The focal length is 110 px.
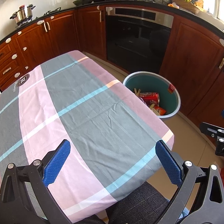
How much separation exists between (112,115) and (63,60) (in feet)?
1.215

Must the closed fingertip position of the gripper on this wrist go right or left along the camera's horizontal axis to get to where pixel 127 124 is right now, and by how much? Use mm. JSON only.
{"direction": "right", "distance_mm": 35}

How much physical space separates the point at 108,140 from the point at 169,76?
0.660 m

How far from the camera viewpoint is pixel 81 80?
0.318 metres

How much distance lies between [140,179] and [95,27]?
1.204 metres

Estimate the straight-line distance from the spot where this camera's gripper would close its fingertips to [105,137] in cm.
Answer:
8.9

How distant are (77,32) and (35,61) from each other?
61.4 cm

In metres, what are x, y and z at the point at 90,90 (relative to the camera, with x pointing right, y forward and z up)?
(-0.060, 0.290, 0.059)

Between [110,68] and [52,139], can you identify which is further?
[110,68]

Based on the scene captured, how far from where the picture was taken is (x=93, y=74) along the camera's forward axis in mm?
333

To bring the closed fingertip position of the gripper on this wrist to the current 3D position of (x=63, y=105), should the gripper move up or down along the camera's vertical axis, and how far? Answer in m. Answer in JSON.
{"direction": "up", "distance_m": 0.051}

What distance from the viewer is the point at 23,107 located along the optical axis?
26.2 centimetres

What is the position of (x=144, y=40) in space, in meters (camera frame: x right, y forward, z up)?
(0.227, 0.591, 0.503)

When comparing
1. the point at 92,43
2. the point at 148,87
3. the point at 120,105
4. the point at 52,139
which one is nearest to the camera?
the point at 52,139

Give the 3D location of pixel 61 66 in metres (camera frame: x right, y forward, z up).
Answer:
(-0.209, 0.377, 0.191)

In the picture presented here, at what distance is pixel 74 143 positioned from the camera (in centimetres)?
20.9

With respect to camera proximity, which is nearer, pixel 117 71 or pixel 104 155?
pixel 104 155

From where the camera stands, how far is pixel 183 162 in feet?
0.214

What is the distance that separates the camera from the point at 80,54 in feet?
1.408

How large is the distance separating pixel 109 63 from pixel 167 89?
2.752ft

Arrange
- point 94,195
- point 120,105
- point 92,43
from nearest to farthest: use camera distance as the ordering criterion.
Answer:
point 94,195 → point 120,105 → point 92,43

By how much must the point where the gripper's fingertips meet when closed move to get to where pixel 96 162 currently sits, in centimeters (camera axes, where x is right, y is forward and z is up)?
(-3.0, 5.7, -6.2)

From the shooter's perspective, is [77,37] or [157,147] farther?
[77,37]

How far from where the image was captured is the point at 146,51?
2.138 ft

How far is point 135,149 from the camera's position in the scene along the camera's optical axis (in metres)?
0.201

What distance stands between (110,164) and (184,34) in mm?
683

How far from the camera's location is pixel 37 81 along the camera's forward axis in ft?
1.085
